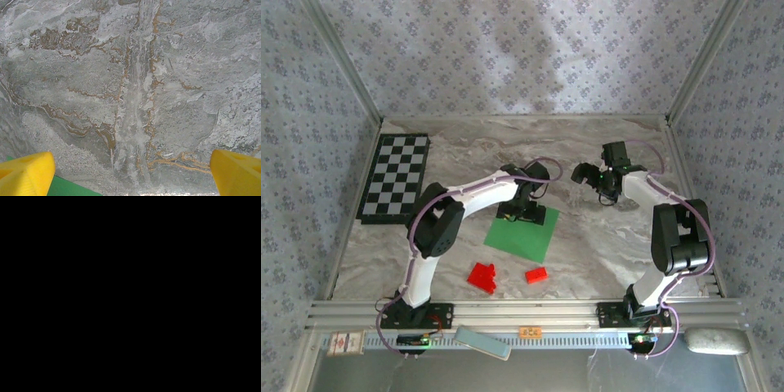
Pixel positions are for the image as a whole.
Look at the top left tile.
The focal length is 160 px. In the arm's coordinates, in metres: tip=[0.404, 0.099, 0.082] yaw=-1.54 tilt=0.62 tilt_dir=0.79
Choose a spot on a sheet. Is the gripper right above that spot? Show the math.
Sheet: pixel (67, 189)
Where the gripper would land: (162, 134)
Offset right in the image ≈ -0.128 m
Offset up in the image ≈ -0.083 m
Image right, in the arm's axes = (cos(yaw), sin(yaw)) = (cos(-1.54), sin(-1.54)) = (0.031, -1.000)
Image up, in the arm's axes = (-sin(yaw), cos(yaw)) = (1.000, 0.031)
Move = offset right × image right + offset up × image up = -0.128 × (0.031, -1.000) + (-0.083) × (1.000, 0.031) = (-0.087, 0.125) m
New position = tip + move = (0.404, 0.099) + (-0.087, 0.125) = (0.317, 0.224) m
Distance to move = √((-0.087)² + 0.125²) = 0.152 m
Lined up (within 0.02 m)? 0.152 ≥ 0.02, so no
